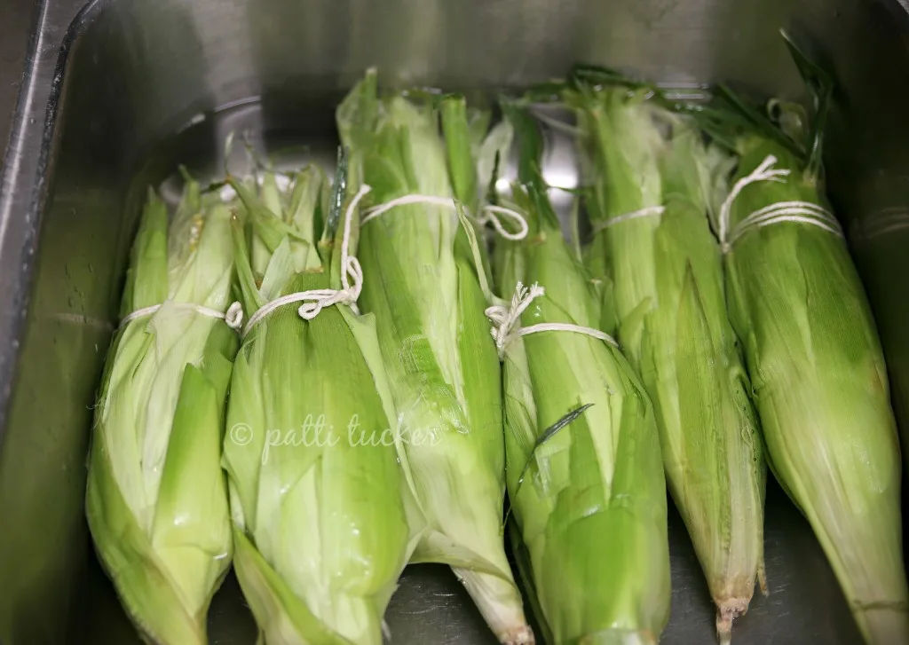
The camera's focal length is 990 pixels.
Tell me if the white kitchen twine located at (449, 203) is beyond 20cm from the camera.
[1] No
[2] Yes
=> 2
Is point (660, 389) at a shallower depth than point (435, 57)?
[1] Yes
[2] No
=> 1
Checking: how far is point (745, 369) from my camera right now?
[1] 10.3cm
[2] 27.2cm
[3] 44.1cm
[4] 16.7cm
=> 3
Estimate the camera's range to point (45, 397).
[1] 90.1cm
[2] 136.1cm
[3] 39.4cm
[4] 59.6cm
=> 3
